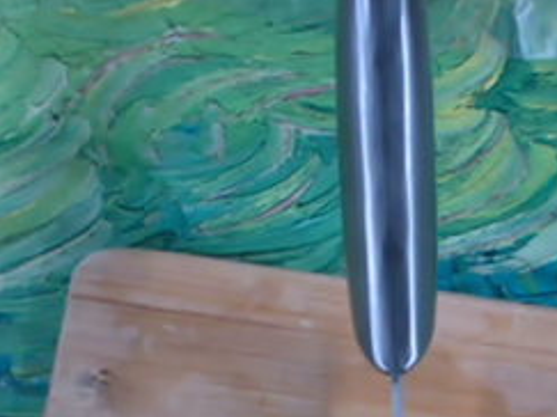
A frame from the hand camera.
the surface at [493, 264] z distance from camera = 34 centimetres
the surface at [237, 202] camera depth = 35 centimetres
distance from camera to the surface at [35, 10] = 38 centimetres
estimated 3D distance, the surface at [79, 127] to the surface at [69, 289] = 6 centimetres
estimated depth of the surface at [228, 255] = 35 centimetres
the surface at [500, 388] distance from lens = 32 centimetres
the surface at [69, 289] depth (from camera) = 34 centimetres
